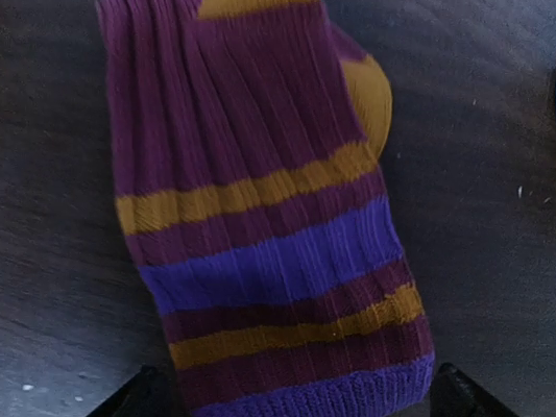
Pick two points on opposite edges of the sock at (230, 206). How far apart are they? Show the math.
Physical size ≈ 8.6 cm
Edges: (121, 225), (383, 180)
Size in pixels = √((383 - 121)² + (225 - 180)²) = 266 px
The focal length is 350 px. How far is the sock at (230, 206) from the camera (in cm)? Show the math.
Depth = focal length · physical size / size in pixels = 350 · 8.6 / 266 = 11.3 cm
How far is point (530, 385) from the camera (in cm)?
13.7
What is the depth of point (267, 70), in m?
0.111
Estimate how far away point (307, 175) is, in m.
0.111
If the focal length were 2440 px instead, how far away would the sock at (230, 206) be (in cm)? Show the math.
Depth = focal length · physical size / size in pixels = 2440 · 8.6 / 266 = 78.9 cm
